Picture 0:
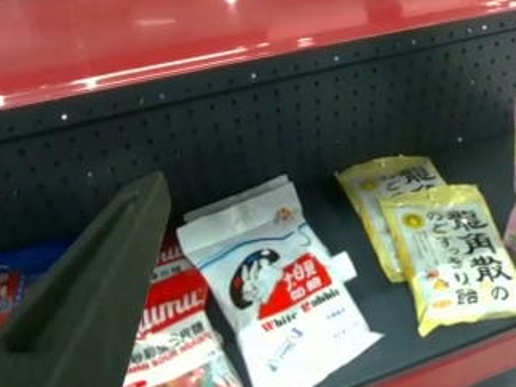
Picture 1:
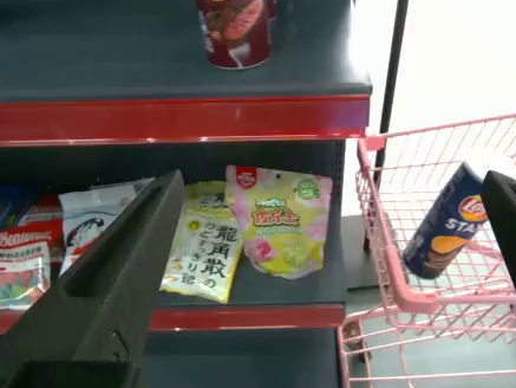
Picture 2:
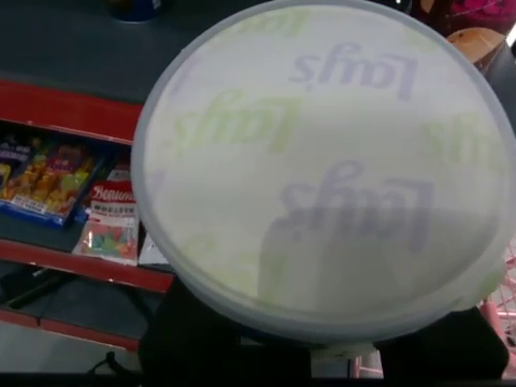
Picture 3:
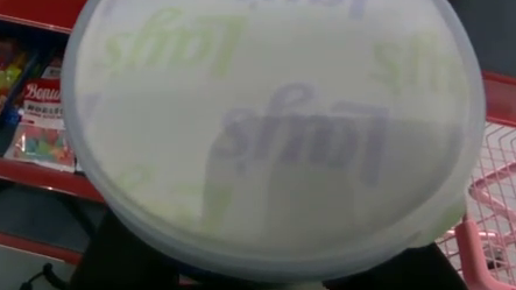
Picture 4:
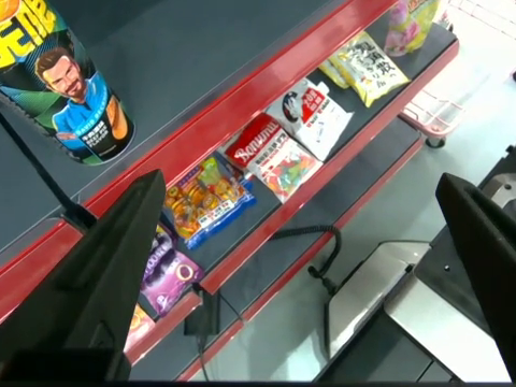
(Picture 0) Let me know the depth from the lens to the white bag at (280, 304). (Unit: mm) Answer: 524 millimeters
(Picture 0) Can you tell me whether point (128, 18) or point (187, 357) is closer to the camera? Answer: point (128, 18)
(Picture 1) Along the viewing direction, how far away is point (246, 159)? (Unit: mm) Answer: 803 millimeters
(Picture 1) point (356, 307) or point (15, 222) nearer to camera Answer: point (15, 222)
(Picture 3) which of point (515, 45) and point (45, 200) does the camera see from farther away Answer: point (45, 200)
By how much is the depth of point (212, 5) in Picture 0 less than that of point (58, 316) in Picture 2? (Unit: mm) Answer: 802 millimeters
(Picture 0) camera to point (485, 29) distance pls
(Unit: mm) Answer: 618 millimeters
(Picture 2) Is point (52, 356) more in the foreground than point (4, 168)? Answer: no
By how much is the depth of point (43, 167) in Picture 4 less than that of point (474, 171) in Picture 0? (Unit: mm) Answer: 363 millimeters
